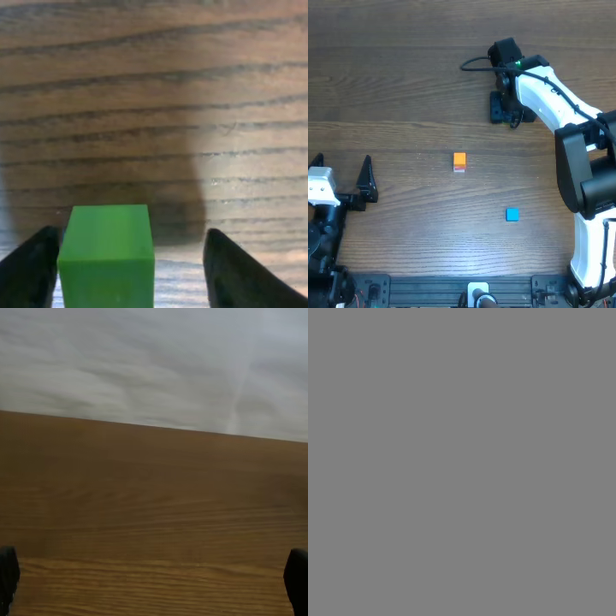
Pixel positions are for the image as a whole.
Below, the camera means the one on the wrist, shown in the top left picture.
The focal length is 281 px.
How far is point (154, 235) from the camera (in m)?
0.106
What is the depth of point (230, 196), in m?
0.102
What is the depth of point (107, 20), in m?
0.081
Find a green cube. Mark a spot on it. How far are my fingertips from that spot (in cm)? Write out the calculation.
Where the fingertips would meet: pixel (130, 243), depth: about 9.9 cm
Green cube: pixel (106, 253), depth: about 7.3 cm
Ahead = object depth - fingertip depth = 7.3 - 9.9 = -2.6 cm
Right of the fingertips: about -0.6 cm
Down from the fingertips: about -0.5 cm
Distance = sqrt(ahead^2 + right^2 + down^2) = sqrt((-2.6)^2 + (-0.6)^2 + (-0.5)^2) = 2.7 cm
